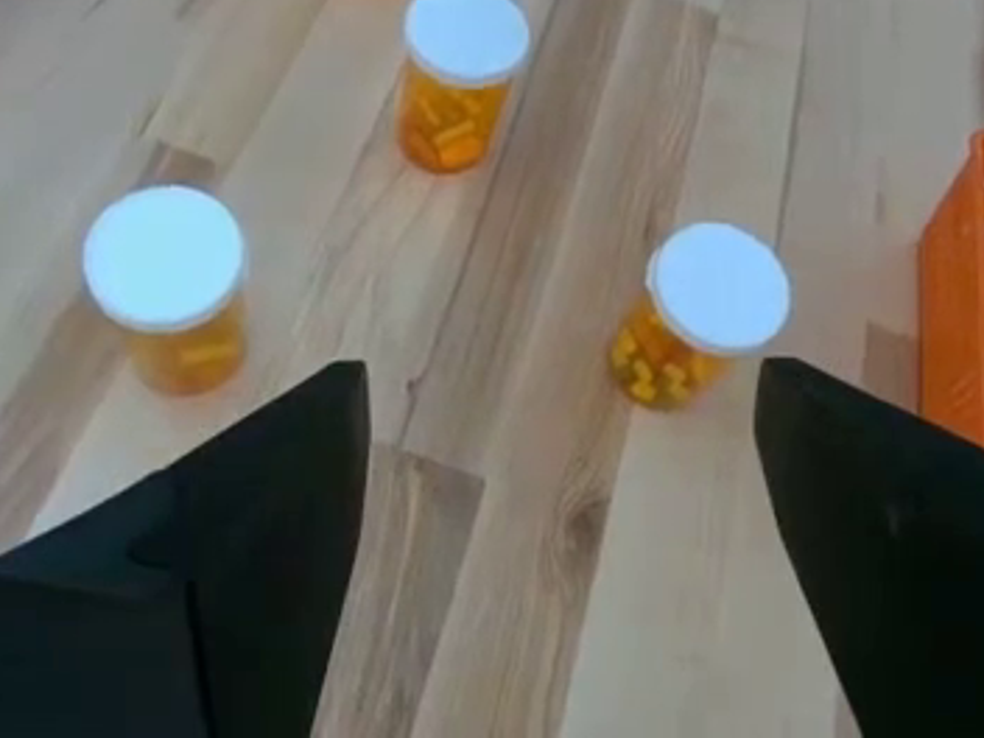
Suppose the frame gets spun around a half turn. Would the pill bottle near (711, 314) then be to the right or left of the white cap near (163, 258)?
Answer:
Left
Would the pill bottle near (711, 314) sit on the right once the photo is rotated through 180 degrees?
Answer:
No
